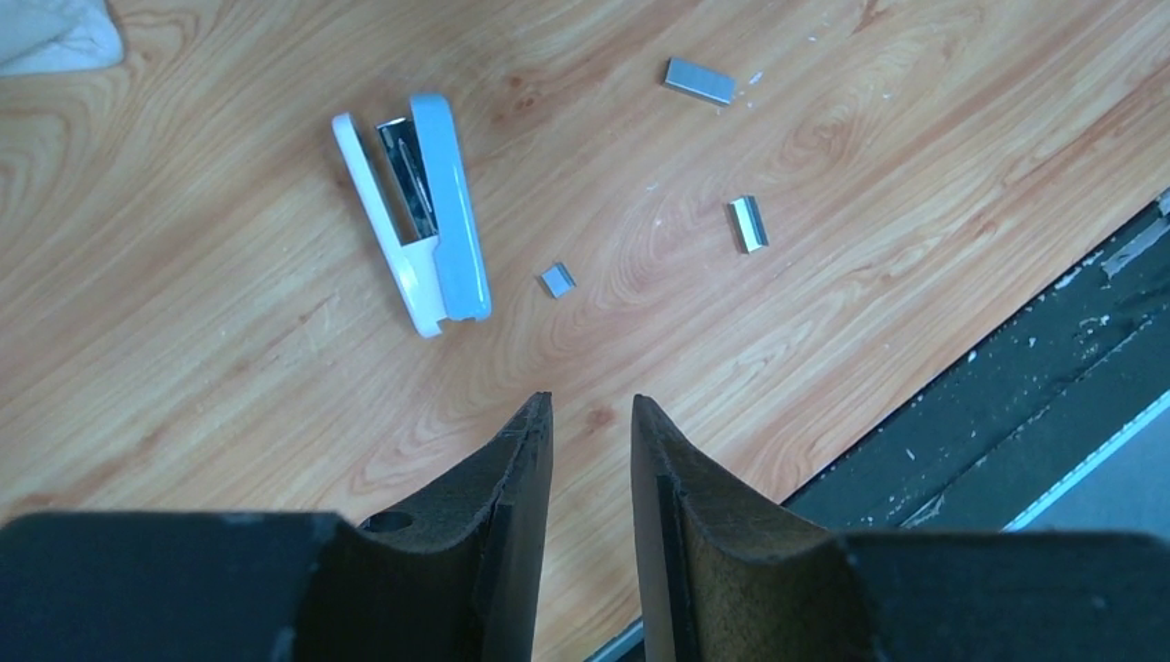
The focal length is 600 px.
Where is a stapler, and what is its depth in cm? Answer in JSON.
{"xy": [436, 261], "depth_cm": 26.9}
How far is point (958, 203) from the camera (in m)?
0.349
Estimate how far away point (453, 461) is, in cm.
31.5
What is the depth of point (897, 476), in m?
0.370
